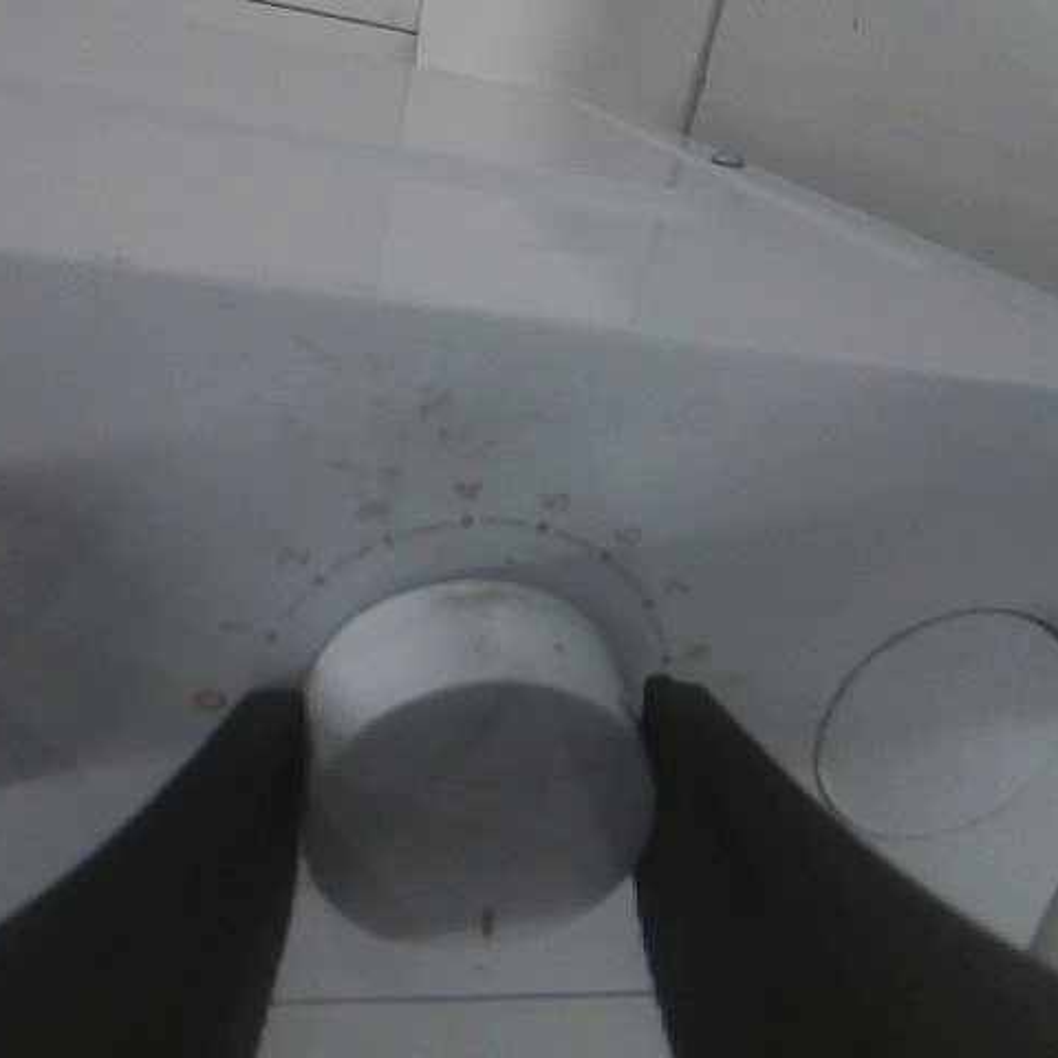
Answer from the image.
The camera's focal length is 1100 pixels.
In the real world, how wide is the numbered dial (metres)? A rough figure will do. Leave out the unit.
0.03
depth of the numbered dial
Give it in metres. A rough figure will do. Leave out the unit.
0.11
